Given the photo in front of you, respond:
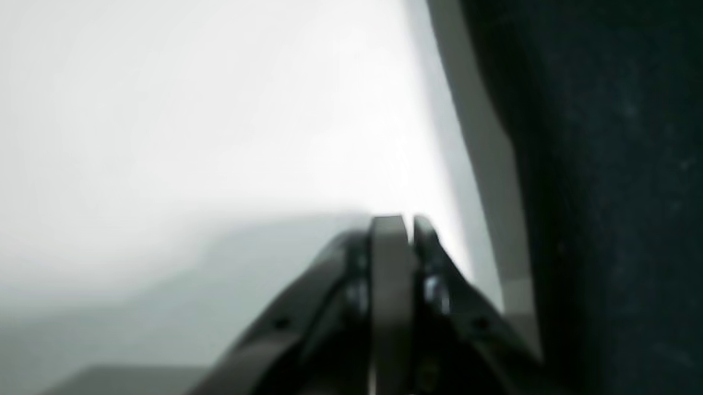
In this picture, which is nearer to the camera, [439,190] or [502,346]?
[502,346]

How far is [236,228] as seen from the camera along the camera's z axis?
0.412 feet

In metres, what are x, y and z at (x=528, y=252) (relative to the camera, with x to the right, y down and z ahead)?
(0.048, 0.015, 0.131)

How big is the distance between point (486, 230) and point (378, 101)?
4.3 cm

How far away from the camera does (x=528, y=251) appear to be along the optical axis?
0.131 m

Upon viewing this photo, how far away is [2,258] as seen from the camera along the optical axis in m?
0.122

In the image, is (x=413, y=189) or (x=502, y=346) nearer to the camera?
(x=502, y=346)

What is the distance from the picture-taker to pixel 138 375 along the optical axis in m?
0.122

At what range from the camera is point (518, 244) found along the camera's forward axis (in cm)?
13.0

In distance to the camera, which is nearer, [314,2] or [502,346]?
[502,346]

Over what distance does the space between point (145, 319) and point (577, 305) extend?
0.110 metres

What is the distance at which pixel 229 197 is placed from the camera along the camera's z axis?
0.413ft

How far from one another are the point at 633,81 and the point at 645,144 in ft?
0.055

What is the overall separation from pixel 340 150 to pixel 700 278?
0.105 meters

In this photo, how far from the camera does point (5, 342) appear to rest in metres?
0.121

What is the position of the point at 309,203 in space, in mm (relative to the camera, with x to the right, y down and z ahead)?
(-10, 2, 127)

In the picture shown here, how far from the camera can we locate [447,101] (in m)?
0.131

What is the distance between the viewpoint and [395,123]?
5.11 inches

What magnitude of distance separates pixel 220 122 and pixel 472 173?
0.212 feet

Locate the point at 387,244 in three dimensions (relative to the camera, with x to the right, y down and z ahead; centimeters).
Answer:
(0.8, 1.0, 10.5)

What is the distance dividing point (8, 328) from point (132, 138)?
0.054 meters
